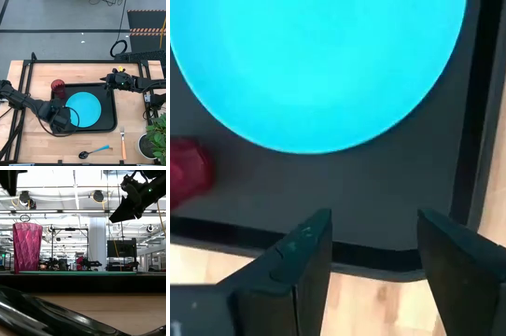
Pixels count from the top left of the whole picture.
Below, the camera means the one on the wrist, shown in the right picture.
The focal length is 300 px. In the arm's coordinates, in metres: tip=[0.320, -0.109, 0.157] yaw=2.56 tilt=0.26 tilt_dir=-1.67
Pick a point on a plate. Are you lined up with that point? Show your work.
Plate: at (314, 65)
Spot straight below the gripper: (379, 171)
Offset right in the picture ≈ -0.054 m
Offset up in the picture ≈ 0.090 m
Picture right, in the arm's axes = (cos(yaw), sin(yaw)) = (cos(2.56), sin(2.56)) = (-0.836, 0.549)
Picture up, in the arm's axes = (-sin(yaw), cos(yaw)) = (-0.549, -0.836)
Move = offset right × picture right + offset up × picture up = -0.054 × (-0.836, 0.549) + 0.090 × (-0.549, -0.836) = (-0.004, -0.105) m
New position = tip + move = (0.320, -0.109) + (-0.004, -0.105) = (0.316, -0.214) m
Length of the move = √((-0.004)² + (-0.105)²) = 0.105 m
Lined up (within 0.02 m)? 0.105 ≥ 0.02, so no
